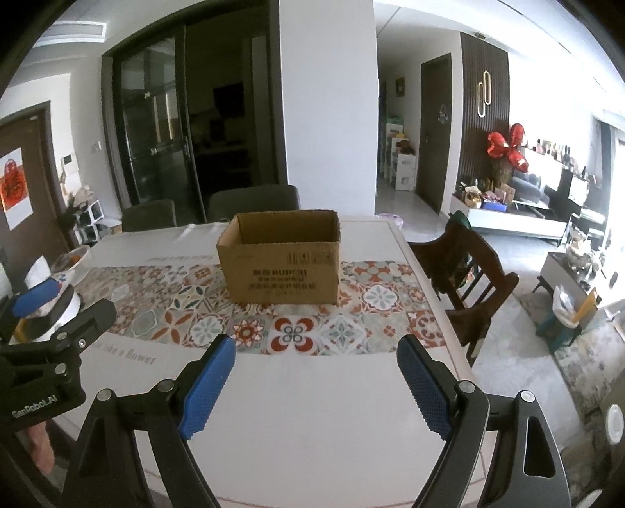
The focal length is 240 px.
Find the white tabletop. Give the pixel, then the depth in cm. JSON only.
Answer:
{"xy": [313, 410], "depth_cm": 30.9}

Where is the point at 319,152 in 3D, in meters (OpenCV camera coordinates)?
(0.020, -0.732, 1.394)

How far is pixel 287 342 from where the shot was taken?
41.7 cm

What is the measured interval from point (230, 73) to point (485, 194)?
250.8 cm

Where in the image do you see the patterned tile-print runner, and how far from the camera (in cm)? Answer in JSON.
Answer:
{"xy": [250, 313], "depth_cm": 47.8}

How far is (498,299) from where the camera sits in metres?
0.46

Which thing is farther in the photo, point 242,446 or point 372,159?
point 372,159

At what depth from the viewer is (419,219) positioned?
102.70 inches

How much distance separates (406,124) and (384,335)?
4017 mm

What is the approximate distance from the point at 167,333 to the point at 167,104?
5.799 ft

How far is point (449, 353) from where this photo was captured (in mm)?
369

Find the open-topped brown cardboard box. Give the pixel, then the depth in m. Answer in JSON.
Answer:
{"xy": [282, 257], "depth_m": 0.422}

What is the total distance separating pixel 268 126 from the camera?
4.586ft

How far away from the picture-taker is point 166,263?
2.132 feet

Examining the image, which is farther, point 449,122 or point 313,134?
point 449,122

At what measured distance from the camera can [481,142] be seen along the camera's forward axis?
1829 mm

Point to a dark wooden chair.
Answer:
(465, 266)

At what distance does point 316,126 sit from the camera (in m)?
1.29

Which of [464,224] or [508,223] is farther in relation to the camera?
[508,223]

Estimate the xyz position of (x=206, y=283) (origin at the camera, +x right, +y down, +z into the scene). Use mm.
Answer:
(-278, 35, 565)

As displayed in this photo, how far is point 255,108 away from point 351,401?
1.74 meters
